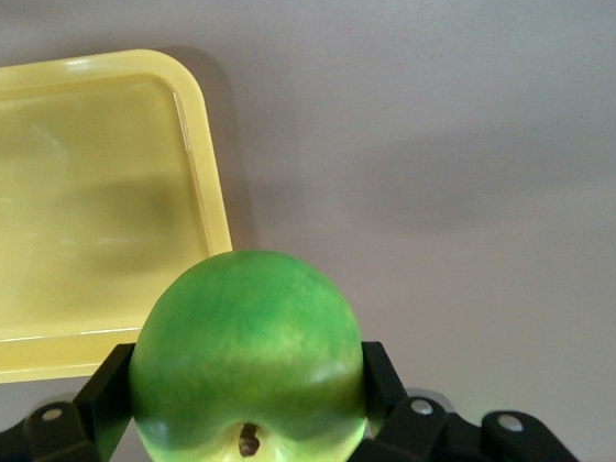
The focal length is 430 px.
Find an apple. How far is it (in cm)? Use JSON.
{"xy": [248, 352], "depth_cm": 11.6}
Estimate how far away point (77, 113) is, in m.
0.299
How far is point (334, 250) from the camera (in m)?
0.354
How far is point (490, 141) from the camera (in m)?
0.314
